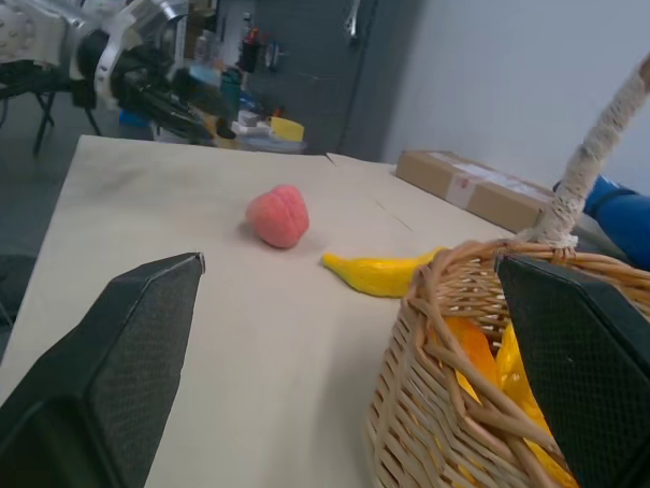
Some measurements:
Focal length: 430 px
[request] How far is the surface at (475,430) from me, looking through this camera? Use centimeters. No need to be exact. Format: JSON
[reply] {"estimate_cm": 13}
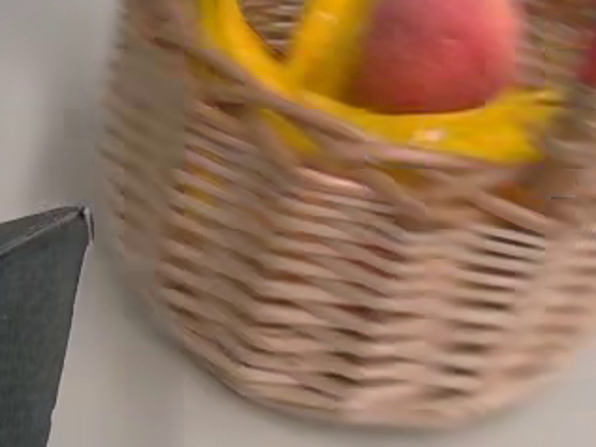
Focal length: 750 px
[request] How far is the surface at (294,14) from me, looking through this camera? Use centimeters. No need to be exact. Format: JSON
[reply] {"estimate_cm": 35}
